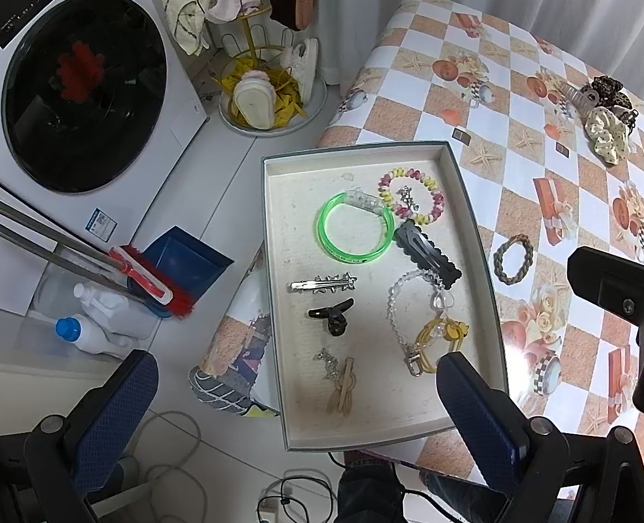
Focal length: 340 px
the spot at pixel [509, 91] depth estimate: 420 millimeters
range the spot at pixel [549, 376] to the spot at pixel [509, 91]: 410 millimeters
the spot at pixel [156, 273] z distance from camera: 800 millimeters
the spot at pixel [305, 512] depth (from camera): 715 millimeters
est. distance the spot at pixel [413, 35] to the spot at pixel [166, 73]: 669 millimeters
